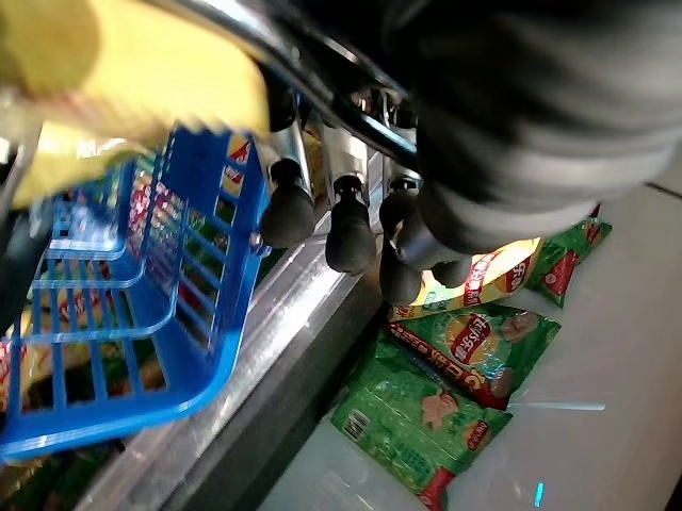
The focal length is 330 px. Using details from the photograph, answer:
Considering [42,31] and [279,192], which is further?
[279,192]

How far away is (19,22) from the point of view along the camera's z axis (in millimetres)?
72

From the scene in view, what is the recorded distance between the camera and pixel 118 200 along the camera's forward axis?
12.57 inches

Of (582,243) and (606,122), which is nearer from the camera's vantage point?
(606,122)

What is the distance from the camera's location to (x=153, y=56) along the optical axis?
8.1 cm

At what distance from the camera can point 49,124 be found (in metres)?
0.101

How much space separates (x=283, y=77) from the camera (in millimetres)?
85

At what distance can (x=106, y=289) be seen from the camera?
11.75 inches

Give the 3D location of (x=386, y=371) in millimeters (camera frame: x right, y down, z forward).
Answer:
(54, 139, 478)

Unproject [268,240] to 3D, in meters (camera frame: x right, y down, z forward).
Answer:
(-0.030, -0.013, 0.125)

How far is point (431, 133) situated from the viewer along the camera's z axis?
6.5 centimetres

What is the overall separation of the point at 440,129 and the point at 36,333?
300 millimetres

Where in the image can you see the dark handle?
(279, 55)

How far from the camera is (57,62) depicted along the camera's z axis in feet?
0.251

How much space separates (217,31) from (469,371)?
46.5 cm

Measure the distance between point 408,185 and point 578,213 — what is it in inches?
2.71

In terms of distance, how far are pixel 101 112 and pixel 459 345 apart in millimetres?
456

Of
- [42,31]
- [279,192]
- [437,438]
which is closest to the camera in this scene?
[42,31]
